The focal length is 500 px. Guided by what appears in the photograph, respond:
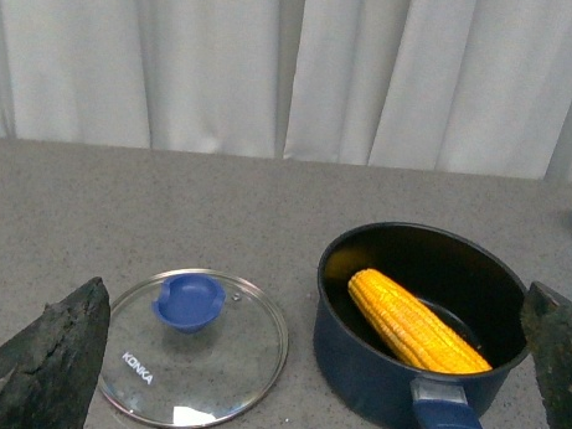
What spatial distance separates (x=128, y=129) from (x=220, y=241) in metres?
0.26

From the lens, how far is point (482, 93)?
677mm

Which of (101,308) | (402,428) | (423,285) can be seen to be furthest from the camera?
(423,285)

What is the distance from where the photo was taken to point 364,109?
2.278 feet

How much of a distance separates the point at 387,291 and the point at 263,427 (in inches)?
5.93

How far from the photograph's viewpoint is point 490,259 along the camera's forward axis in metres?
0.43

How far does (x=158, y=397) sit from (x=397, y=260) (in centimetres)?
24.7

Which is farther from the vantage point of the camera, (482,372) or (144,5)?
(144,5)

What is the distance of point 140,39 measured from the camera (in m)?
0.64

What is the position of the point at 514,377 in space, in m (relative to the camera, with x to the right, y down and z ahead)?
(0.199, 0.142, 0.440)

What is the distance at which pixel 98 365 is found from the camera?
0.09 metres

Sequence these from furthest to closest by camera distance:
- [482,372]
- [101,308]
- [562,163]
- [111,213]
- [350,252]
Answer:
[562,163]
[111,213]
[350,252]
[482,372]
[101,308]

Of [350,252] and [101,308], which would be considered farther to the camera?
[350,252]

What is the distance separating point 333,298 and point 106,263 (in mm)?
240

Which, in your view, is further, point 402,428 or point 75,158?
point 75,158

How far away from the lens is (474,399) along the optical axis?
34.7 centimetres

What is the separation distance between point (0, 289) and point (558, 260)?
1.997 feet

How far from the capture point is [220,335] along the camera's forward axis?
0.45 meters

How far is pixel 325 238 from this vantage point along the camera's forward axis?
1.905 feet

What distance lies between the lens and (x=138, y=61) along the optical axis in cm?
65.3

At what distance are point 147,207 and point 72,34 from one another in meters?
0.26

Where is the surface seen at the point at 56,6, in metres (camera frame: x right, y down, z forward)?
(-0.293, -0.266, 0.613)

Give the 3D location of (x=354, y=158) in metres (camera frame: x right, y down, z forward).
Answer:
(0.100, -0.083, 0.735)
